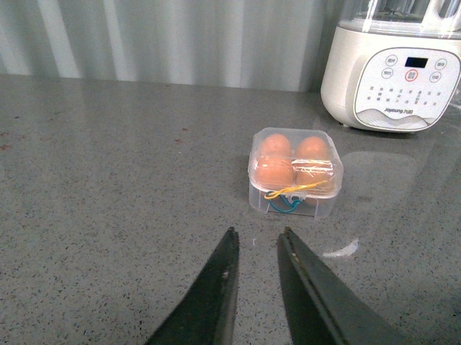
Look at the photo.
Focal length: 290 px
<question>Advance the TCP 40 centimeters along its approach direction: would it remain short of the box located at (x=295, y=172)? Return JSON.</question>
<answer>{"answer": false}</answer>
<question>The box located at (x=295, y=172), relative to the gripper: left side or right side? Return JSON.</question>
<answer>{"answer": "right"}</answer>
